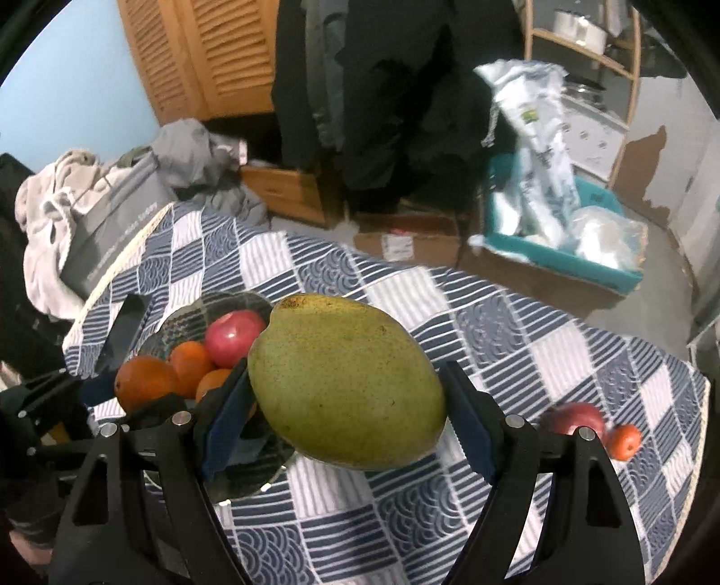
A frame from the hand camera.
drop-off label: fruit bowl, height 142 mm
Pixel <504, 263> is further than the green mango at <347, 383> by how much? 13.5 inches
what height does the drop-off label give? 142 mm
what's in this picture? A gripper holds a large fruit above a table with a patterned cloth and more fruit on it, with clothes, boxes and a shelf behind.
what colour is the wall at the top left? The wall is light blue.
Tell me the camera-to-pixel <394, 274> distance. 12.4 inches
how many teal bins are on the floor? just one
